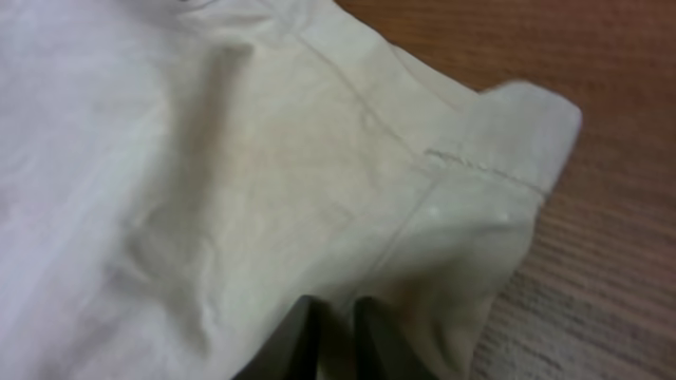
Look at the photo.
Measure pixel <308, 115> to pixel <399, 210>, straight line. Report lengths in centimeters. Just the number.
6.7
I want to know how far pixel <545, 268> is from pixel <651, 91>. Report lengths in centimeters. Just the number.
8.1
How far is pixel <330, 121> located from pixel <438, 235>? Report lengths in centimeters. Just the number.
7.3
From where this photo was taken, how far away is pixel <566, 261>? Report lengths in centimeters. Just the number.
10.8
please estimate depth for pixel <545, 268>
Report lengths in centimeters. Just the number.
10.8
Depth to pixel <330, 121>, please. Report lengths in centimeters. Just the number.
15.6
What depth would a depth sensor at the camera report for pixel <399, 210>? Report lengths in centimeters. Just the number.
12.1
What depth does the camera see pixel <438, 235> at? Report lengths in centimeters. Just the number.
11.2
